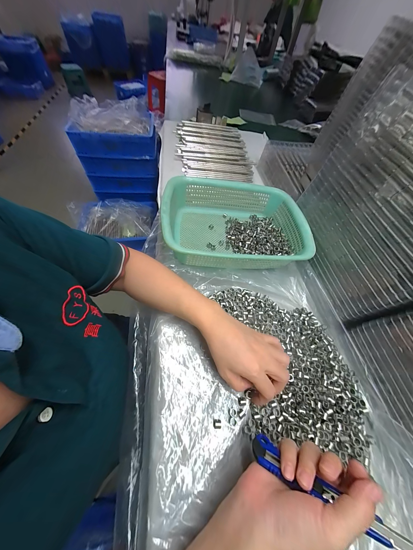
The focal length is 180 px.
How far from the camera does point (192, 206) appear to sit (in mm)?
451

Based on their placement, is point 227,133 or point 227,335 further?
point 227,133

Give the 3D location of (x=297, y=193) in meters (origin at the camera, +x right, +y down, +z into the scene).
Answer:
(0.235, -0.209, 0.459)

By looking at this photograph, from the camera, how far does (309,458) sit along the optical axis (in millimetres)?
180

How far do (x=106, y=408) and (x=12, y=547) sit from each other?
0.331ft

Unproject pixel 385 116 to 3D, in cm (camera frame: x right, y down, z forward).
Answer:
(24.2, -21.4, 24.1)

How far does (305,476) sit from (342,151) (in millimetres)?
449

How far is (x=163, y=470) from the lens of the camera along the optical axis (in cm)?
21.4

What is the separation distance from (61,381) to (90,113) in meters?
1.163

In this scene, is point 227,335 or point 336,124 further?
point 336,124

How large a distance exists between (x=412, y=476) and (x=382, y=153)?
41.3 cm

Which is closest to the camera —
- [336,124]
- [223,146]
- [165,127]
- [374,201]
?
[374,201]

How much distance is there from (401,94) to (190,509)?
1.871 ft

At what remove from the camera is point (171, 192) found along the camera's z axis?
368mm

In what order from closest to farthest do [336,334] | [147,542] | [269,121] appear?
[147,542]
[336,334]
[269,121]

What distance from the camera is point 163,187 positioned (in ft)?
1.673

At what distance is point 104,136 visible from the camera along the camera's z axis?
2.857 ft

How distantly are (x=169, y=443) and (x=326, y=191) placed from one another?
479mm

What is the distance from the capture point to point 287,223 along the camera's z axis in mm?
423

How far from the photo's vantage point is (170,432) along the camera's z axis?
0.764 feet

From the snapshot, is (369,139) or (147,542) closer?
(147,542)

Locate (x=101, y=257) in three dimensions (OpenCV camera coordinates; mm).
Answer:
(-159, -27, 269)

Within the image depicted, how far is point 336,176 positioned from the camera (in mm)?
317
